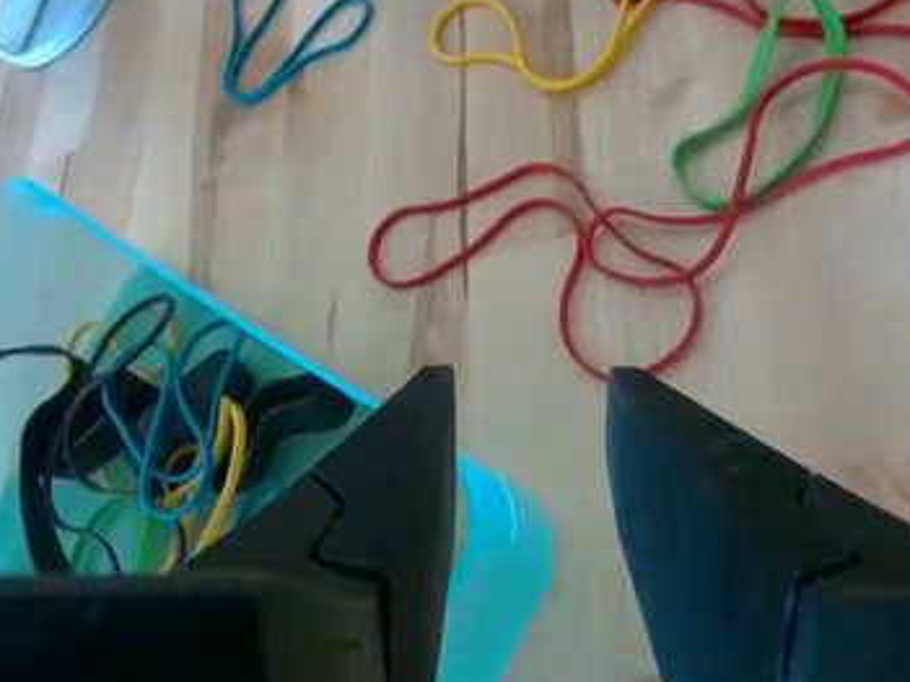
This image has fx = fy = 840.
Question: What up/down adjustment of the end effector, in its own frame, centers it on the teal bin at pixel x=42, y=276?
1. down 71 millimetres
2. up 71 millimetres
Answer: 1

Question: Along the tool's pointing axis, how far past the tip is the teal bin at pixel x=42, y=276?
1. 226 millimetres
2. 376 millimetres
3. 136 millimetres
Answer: 1

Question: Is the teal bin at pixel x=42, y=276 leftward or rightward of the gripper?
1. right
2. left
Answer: 2

